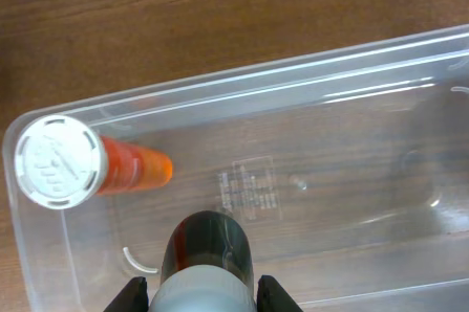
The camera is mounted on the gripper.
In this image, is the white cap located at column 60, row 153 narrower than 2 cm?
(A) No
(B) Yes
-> A
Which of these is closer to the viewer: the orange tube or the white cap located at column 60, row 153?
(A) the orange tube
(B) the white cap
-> B
